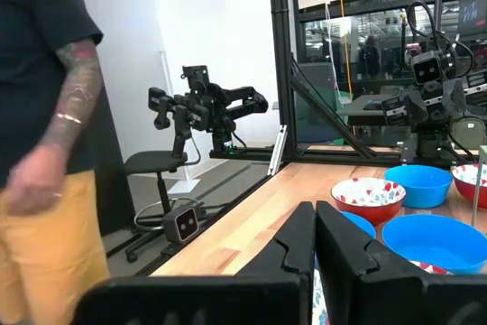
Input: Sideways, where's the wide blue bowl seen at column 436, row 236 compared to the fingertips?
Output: Roughly 7.6 in to the right for the wide blue bowl seen at column 436, row 236.
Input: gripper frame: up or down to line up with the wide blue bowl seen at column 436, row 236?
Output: For pointing at the wide blue bowl seen at column 436, row 236, the required vertical shift in gripper coordinates is down.
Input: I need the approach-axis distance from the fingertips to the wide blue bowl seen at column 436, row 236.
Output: 9.4 in in the pointing direction.
